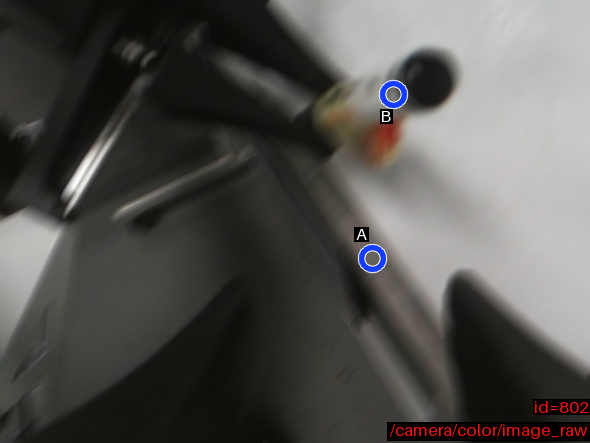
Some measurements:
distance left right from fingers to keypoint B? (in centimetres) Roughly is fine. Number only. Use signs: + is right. 1
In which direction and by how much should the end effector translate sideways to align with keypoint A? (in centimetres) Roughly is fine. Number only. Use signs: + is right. 1
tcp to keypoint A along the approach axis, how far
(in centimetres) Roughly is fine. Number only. 13
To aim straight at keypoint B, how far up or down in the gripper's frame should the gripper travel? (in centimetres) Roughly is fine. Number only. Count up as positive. 4
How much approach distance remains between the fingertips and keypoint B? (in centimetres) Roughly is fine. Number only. 5
